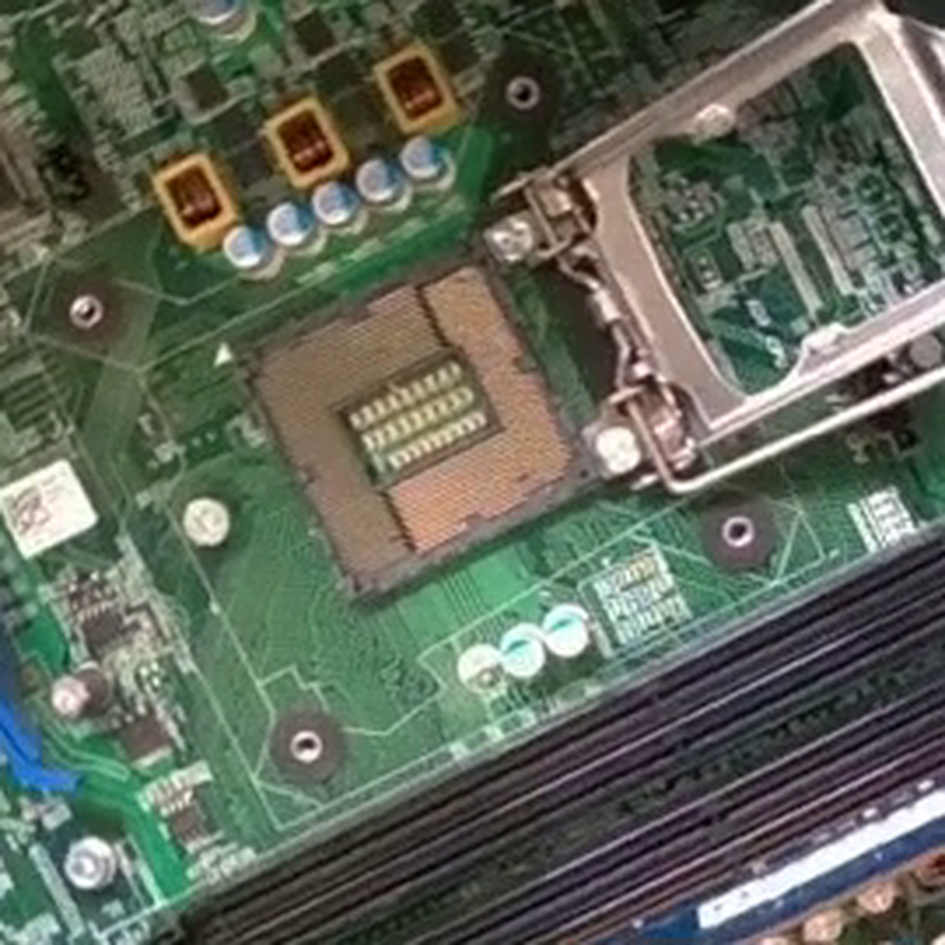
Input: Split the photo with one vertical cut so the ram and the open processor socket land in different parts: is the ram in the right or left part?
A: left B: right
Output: B
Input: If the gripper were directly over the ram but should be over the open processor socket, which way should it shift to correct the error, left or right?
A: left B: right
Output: A
